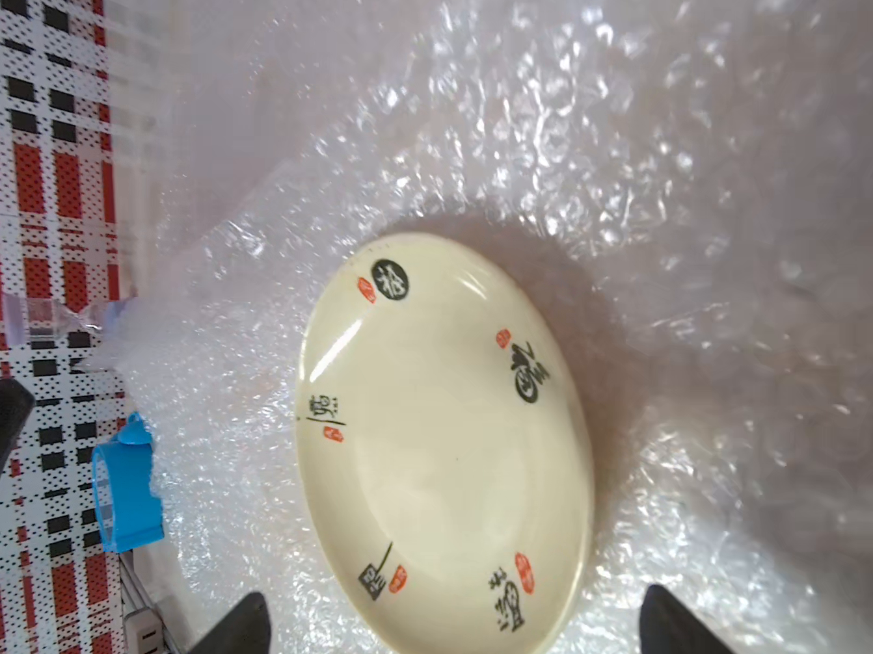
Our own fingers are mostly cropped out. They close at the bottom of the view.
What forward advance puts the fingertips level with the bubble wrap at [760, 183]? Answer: 4 centimetres
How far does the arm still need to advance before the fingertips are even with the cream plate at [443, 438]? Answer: 8 centimetres
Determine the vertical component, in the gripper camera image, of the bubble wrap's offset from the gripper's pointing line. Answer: 8 centimetres up
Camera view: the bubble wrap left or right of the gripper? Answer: Right
